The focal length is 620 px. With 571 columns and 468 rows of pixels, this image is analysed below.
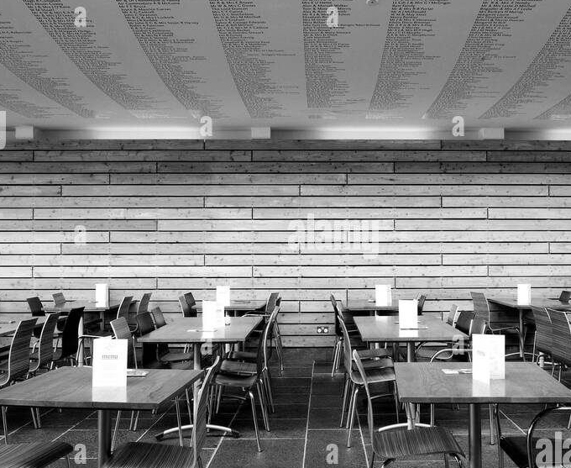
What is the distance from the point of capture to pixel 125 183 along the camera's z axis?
393 inches

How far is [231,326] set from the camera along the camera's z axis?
5656mm

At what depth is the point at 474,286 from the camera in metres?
9.65

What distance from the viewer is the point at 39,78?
23.1 feet

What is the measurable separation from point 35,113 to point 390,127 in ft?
16.2

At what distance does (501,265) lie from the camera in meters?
9.62

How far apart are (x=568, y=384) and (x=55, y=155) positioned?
8.04 meters

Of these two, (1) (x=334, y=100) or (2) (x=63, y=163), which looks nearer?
(1) (x=334, y=100)

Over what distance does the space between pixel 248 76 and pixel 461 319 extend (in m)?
3.41

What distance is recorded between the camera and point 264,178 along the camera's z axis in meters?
9.86

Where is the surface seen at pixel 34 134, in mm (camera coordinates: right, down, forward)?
(-3737, -1471, 9781)

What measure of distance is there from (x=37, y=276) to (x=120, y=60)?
15.8 feet

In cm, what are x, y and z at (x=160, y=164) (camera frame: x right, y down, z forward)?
(-191, -106, 996)

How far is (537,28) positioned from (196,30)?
9.70 feet

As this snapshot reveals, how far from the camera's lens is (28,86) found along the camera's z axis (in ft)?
24.1

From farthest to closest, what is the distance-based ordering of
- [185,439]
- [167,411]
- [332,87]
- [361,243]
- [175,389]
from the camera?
[361,243] > [332,87] > [167,411] > [185,439] > [175,389]

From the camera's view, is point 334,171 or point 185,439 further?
point 334,171

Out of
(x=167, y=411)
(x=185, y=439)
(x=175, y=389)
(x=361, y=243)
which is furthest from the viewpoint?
(x=361, y=243)

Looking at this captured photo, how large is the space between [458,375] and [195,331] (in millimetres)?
2722

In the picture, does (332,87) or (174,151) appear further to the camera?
(174,151)

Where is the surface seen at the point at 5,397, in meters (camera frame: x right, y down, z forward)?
(-1.16, 0.68, 2.64)

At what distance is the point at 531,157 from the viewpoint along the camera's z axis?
9624mm

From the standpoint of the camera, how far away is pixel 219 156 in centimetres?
990
